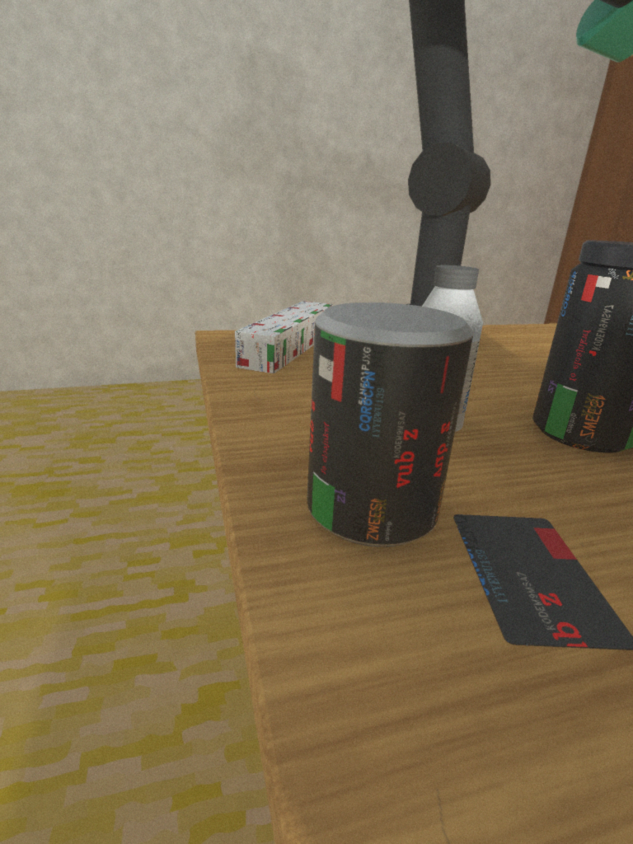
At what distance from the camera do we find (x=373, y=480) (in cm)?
21.4

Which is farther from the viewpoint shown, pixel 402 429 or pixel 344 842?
pixel 402 429

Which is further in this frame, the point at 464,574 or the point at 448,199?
the point at 448,199

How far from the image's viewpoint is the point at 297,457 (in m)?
0.316

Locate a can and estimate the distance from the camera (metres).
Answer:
[383, 418], 0.201 metres

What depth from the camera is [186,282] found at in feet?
8.741

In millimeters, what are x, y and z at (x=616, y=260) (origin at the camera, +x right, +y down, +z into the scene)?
(192, -103, 297)

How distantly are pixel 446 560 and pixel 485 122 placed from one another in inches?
132.19

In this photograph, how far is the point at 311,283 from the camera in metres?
2.897

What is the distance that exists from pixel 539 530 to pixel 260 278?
8.971ft

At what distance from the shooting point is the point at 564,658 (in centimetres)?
18.0

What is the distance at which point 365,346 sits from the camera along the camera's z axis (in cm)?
19.1

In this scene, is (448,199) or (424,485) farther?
(448,199)

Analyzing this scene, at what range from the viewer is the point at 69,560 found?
1.412 meters

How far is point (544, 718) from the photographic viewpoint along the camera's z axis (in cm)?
15.8

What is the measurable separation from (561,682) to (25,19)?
2948 millimetres

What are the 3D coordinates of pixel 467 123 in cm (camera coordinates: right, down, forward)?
(17.5, -34.7, 53.7)

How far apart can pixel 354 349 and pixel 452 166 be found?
44.9 centimetres
